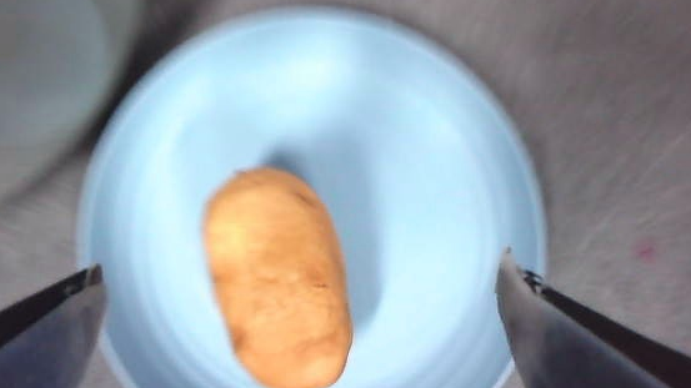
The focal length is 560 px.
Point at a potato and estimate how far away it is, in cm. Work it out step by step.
Pixel: (275, 260)
Edges: (216, 295), (343, 267)
Apparent span = √((343 - 216)² + (295 - 267)²) = 130 px
True span ≈ 5.0 cm
Depth = focal length · true span / apparent span = 560 · 5.0 / 130 = 21.5 cm
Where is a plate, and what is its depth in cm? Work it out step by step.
Pixel: (339, 97)
Edges: (79, 238), (544, 238)
Apparent span = 544 - 79 = 465 px
True span ≈ 20.2 cm
Depth = focal length · true span / apparent span = 560 · 20.2 / 465 = 24.3 cm
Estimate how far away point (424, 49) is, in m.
0.244
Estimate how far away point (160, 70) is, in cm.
24.4
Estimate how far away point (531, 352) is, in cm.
11.7
